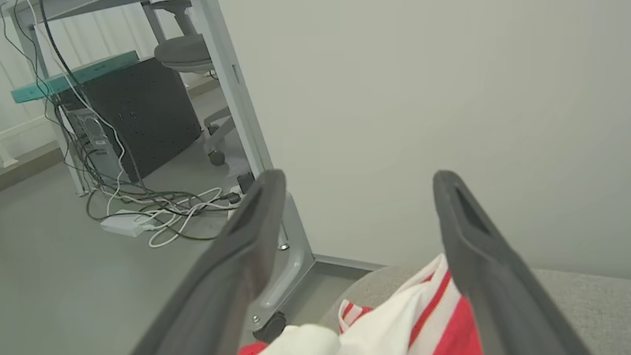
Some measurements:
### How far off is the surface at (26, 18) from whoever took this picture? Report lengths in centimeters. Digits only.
124.5

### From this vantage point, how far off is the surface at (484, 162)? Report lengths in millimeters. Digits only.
536

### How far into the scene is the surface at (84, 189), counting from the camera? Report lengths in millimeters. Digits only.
1784

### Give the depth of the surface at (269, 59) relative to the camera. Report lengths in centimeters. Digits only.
65.0

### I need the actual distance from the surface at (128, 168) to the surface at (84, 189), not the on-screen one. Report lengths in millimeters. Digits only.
287

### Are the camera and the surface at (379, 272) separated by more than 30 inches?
No.

